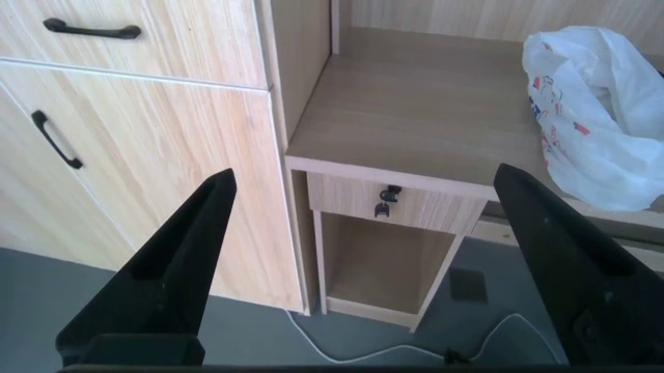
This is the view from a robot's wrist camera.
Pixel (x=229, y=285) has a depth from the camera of thirty-eight inches.
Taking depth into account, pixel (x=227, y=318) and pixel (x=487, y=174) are thirty-five inches apart.
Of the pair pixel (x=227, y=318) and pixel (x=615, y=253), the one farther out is pixel (x=227, y=318).
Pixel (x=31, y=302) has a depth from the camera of forty-four inches.
